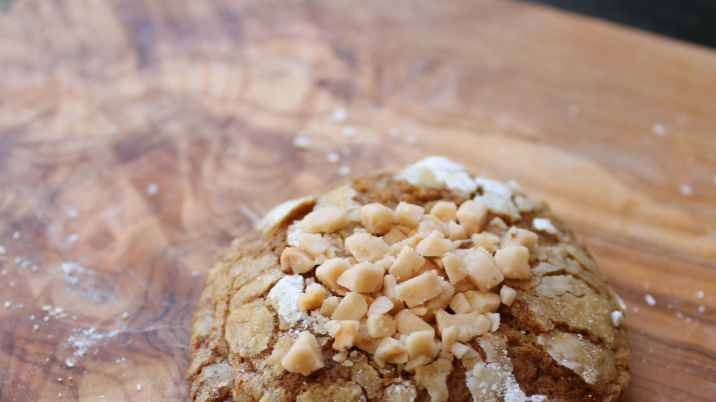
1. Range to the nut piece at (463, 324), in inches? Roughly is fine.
It's roughly 6 inches from the lens.
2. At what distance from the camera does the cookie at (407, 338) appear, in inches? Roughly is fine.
6 inches.
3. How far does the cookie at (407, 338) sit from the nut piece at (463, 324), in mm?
approx 12 millimetres
